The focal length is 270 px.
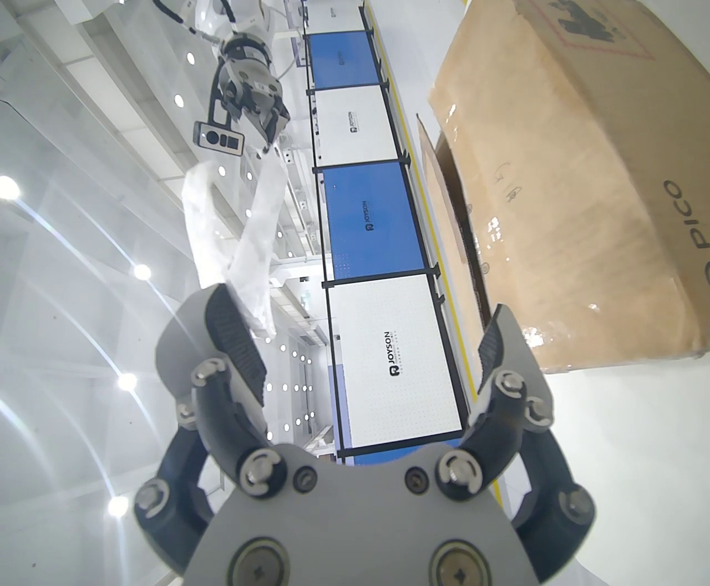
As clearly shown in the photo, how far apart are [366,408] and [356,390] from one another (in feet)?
0.528

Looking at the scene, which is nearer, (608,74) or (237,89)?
(608,74)

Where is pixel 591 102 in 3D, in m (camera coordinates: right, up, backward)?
(0.126, 0.105, -0.134)

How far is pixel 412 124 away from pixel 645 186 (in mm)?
3150

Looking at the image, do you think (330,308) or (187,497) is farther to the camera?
(330,308)

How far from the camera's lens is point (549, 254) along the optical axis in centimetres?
16.6

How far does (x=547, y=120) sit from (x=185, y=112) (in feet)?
22.867

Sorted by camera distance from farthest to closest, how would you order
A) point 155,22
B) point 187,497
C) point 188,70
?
point 188,70 → point 155,22 → point 187,497

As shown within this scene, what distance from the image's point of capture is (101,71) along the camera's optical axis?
354.8cm

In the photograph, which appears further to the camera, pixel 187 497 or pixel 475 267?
pixel 475 267

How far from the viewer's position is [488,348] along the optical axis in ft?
0.351

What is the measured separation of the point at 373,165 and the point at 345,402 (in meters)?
2.529

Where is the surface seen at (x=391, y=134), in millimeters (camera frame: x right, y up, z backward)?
(346, 1912, -3157)

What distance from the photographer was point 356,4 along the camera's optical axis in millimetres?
3867

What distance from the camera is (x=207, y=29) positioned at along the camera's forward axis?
32.0cm

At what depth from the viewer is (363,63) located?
3.523m

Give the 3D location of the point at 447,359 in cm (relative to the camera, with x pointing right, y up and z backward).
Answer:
(75.7, -59.1, -235.6)

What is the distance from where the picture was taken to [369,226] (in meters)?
2.761

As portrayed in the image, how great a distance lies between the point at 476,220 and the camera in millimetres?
234

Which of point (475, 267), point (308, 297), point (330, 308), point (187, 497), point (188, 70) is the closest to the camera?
point (187, 497)

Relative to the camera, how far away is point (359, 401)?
2.228 meters

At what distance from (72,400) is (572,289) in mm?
5354

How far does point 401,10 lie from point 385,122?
105.8 cm
